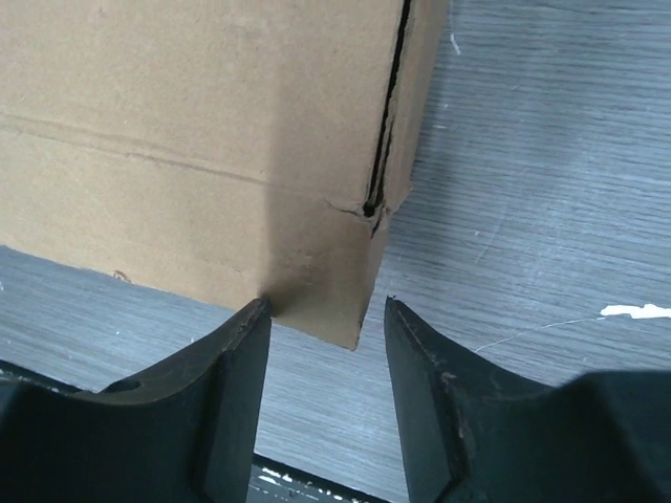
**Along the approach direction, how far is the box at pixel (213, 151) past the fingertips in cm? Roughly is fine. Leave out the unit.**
3

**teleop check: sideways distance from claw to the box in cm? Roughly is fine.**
4 left

